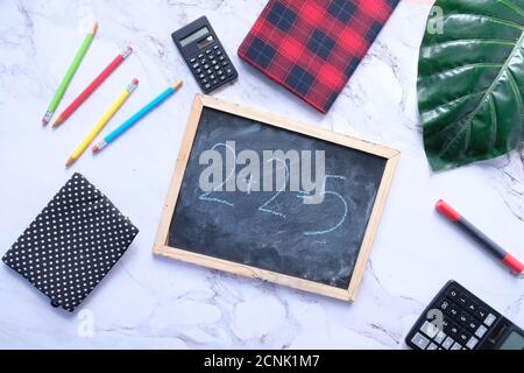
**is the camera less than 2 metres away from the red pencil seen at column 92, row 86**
yes

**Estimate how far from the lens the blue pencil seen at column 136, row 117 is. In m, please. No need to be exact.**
Looks like 1.3 metres.

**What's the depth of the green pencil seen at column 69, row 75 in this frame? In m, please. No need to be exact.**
Looks like 1.2 metres.

